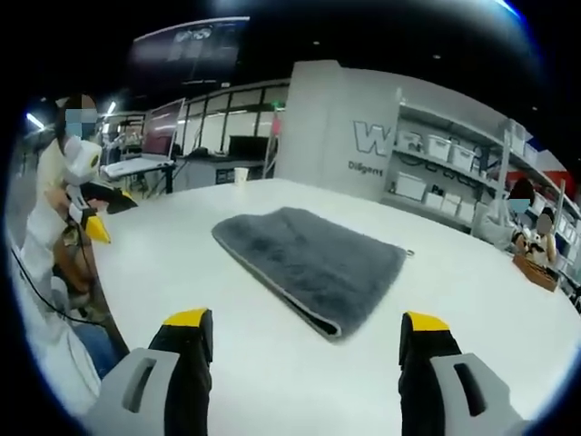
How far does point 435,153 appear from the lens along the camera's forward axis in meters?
1.59

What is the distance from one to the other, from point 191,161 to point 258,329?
8.325 ft

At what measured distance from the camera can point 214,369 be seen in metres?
0.14

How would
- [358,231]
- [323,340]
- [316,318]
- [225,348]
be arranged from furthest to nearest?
1. [358,231]
2. [316,318]
3. [323,340]
4. [225,348]

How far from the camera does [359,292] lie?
263mm

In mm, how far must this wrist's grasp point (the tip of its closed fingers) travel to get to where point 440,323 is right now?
83

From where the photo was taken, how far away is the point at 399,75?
1.94 meters

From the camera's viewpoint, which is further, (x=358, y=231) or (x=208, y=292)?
(x=358, y=231)

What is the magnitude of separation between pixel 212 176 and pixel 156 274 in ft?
7.06

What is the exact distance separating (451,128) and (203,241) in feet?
9.26

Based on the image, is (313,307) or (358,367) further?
(313,307)

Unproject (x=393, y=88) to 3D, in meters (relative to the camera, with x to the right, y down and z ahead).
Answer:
(1.348, -2.020, 2.049)

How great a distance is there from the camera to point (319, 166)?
9.098 ft

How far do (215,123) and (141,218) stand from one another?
464.9cm

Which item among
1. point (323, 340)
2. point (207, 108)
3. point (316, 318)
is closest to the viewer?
point (323, 340)

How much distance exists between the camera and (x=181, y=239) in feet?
1.14

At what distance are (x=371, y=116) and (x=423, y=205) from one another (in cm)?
144.5

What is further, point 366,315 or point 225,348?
point 366,315

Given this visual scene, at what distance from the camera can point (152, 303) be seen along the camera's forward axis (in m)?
0.18

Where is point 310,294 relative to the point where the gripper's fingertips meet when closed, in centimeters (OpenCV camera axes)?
(0.0, 3.9, 12.6)

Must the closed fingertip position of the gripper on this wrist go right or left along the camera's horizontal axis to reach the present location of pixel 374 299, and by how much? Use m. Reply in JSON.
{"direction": "right", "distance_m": 0.096}

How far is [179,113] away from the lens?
1.612 ft

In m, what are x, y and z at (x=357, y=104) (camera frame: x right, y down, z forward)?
(0.815, -1.778, 2.336)

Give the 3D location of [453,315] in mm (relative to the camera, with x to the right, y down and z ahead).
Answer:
(277, 164, 240)

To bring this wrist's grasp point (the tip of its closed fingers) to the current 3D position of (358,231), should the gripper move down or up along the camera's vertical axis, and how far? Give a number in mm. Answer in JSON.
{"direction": "up", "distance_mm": 40}

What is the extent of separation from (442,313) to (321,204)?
62.6cm

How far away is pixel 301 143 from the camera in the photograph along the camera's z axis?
8.926ft
